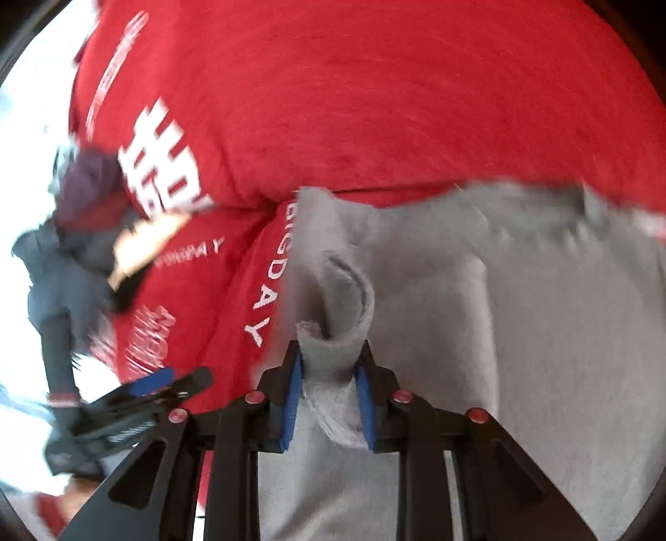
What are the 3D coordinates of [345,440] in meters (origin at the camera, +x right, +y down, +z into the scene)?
(0.010, 0.085, 0.121)

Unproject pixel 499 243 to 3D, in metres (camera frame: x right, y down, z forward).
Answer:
(0.139, -0.033, 0.173)

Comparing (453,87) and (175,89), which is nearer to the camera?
(453,87)

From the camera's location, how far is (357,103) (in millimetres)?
174

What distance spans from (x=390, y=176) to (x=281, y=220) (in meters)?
0.173

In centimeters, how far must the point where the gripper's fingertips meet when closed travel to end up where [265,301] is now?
17.5

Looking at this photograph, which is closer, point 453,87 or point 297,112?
point 453,87

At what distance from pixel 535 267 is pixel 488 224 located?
56 mm

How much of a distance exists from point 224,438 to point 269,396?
2.4 cm

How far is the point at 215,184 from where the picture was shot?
0.367 m

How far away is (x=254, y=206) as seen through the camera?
1.338 ft

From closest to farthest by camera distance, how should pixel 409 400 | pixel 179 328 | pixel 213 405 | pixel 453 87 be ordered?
pixel 409 400, pixel 453 87, pixel 213 405, pixel 179 328

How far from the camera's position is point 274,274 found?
30.1cm

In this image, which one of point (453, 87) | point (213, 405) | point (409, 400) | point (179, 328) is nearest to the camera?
point (409, 400)

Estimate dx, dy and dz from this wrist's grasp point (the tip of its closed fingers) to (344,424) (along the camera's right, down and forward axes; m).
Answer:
(0.008, 0.038, -0.008)

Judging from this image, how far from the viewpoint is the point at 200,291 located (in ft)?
1.278

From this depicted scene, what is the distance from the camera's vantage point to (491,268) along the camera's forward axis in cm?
16.9

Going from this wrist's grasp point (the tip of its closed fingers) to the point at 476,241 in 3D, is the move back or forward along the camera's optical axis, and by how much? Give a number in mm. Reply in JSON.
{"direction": "forward", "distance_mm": 55}

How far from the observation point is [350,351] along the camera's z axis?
107 millimetres

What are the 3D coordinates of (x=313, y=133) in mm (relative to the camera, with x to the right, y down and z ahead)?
(-14, -146, 219)

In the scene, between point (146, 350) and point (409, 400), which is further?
point (146, 350)

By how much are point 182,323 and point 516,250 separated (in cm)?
45.6

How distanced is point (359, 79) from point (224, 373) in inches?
12.72

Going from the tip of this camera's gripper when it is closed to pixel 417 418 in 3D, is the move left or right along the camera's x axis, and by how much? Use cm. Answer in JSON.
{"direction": "right", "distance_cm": 2.6}

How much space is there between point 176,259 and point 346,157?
1.358 ft

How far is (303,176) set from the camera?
29.0cm

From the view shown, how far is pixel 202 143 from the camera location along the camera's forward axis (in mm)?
315
